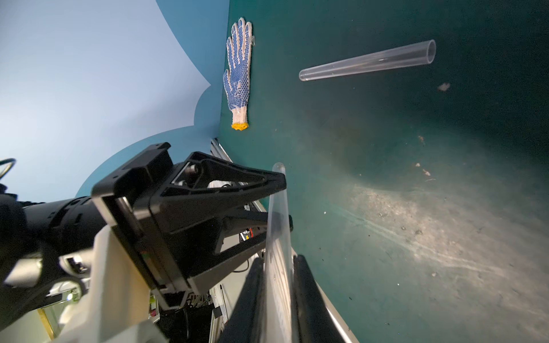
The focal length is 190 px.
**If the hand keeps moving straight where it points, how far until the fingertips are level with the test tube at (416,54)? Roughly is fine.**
In the pointing direction, the distance still to close between the jaws and the test tube at (416,54) is 4 in.

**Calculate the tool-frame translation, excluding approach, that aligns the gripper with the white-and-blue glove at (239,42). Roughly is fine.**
In the gripper's frame, pointing the fingers straight at the white-and-blue glove at (239,42) calls for a shift of 3 in to the left and 4 in up.

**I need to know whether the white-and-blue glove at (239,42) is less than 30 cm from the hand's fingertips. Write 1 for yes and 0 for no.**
0

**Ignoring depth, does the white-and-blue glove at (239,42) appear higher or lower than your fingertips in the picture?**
The white-and-blue glove at (239,42) is higher in the picture.

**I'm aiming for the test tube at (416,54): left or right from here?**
With respect to the fingers, the test tube at (416,54) is located on the right.

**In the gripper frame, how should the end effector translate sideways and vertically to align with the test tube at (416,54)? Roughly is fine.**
Aligning the claw with the test tube at (416,54) in the tool frame takes 4 in to the right and 4 in up.

